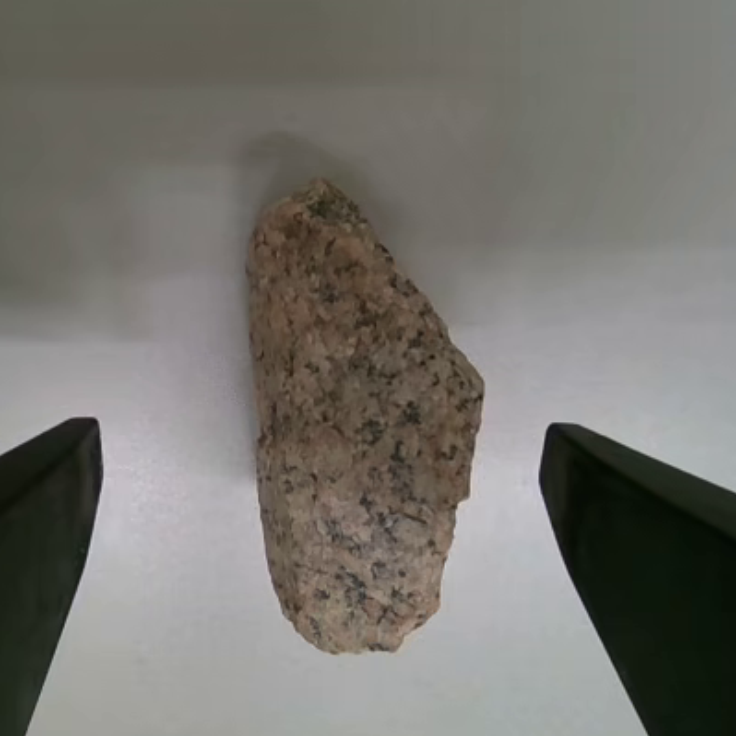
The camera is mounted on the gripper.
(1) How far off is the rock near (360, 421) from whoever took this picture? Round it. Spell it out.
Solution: eleven centimetres
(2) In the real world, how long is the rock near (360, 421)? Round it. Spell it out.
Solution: seven centimetres
